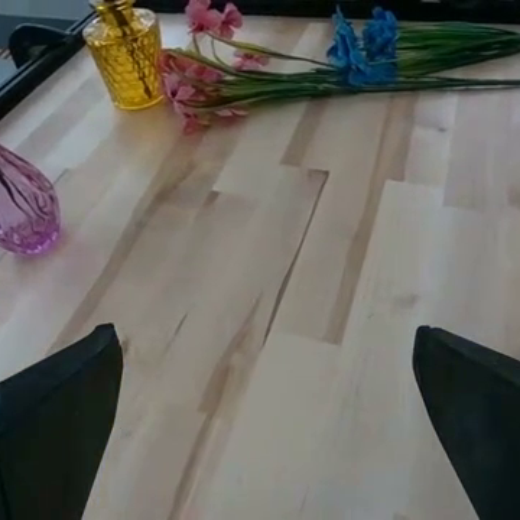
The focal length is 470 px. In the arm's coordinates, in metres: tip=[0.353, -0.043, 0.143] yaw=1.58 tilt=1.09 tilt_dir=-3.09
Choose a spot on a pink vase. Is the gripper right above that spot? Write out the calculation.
Pink vase: at (10, 189)
Where the gripper would land: (278, 518)
Error right in the picture: about -0.169 m
Error up in the picture: about 0.195 m
Picture right, in the arm's axes = (cos(yaw), sin(yaw)) = (cos(1.58), sin(1.58)) = (-0.009, 1.000)
Picture up, in the arm's axes = (-sin(yaw), cos(yaw)) = (-1.000, -0.009)
Move = error right * picture right + error up * picture up = -0.169 * (-0.009, 1.000) + 0.195 * (-1.000, -0.009) = (-0.193, -0.171) m
Target = tip + move = (0.353, -0.043) + (-0.193, -0.171) = (0.160, -0.214) m
Distance to move = sqrt((-0.193)^2 + (-0.171)^2) = 0.258 m
Lined up (within 0.02 m)? 0.258 >= 0.02, so no
